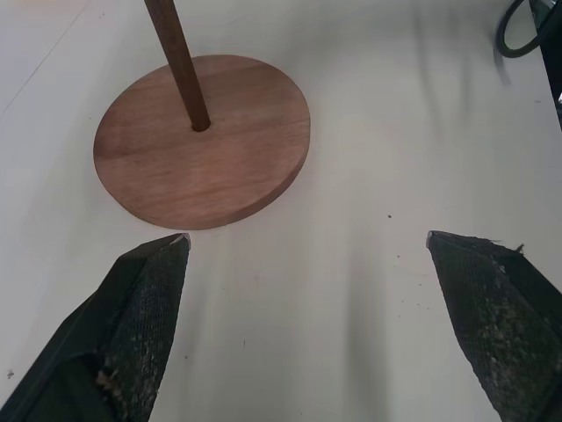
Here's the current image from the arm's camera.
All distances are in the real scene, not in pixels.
Tell me how far it is between the point at (x=386, y=88) and the point at (x=283, y=47). about 3.6 in
What depth would a depth sensor at the camera report for the point at (x=390, y=365)? about 6.4 in
What's the distance between the point at (x=382, y=346) and the point at (x=390, y=365)? about 0.3 in
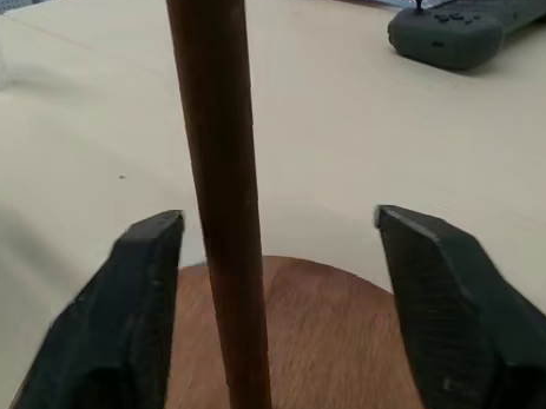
Tell me how far it is between the point at (x=34, y=103) and the point at (x=5, y=76). about 2.5 in
What depth would a depth sensor at the camera report for the point at (x=34, y=103)? about 14.4 in
What's the distance between the point at (x=462, y=86) and the point at (x=77, y=71)? about 13.4 in
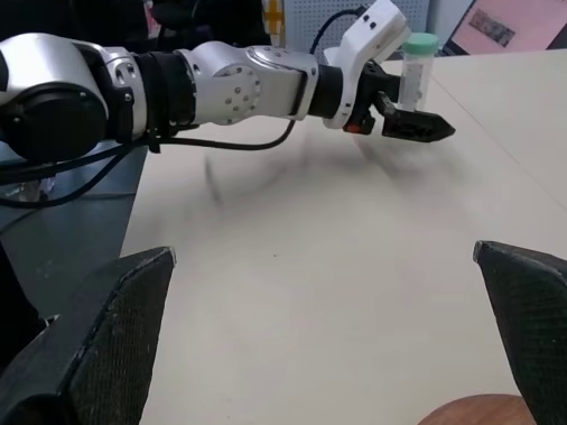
Tell me how far it is between the point at (x=112, y=296) and the point at (x=498, y=139). about 20.8 in
What depth would a depth sensor at the camera report for the point at (x=351, y=276)? about 13.4 in
What's the distance between the point at (x=351, y=276) and the point at (x=405, y=66)? about 8.9 in
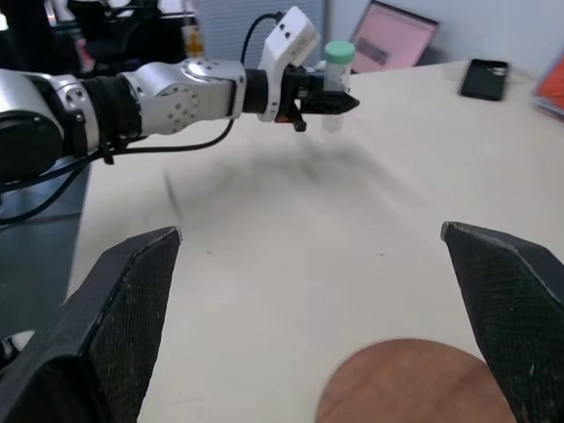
Tell me how far it is between the point at (x=382, y=266) and the point at (x=139, y=359). about 11.9 in
What depth would a depth sensor at the camera report for the point at (x=382, y=266)? about 13.8 in
What's the distance between the point at (x=382, y=164) and the point at (x=371, y=273)? about 7.6 in
